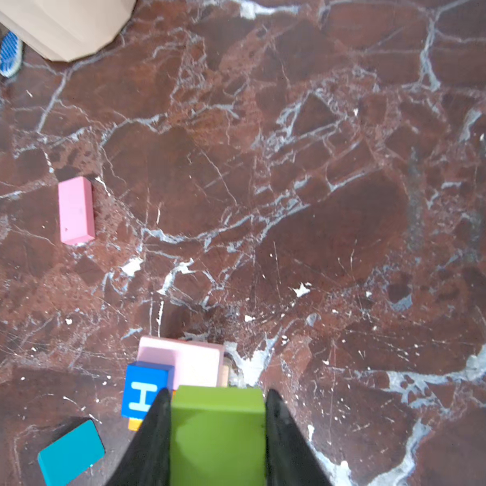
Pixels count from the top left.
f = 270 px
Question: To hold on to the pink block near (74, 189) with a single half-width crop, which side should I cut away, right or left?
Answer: right

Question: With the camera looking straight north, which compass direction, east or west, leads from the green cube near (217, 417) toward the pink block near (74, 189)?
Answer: west

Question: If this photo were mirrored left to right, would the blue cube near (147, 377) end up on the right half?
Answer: yes

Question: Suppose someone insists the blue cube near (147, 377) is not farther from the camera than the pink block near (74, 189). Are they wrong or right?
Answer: right

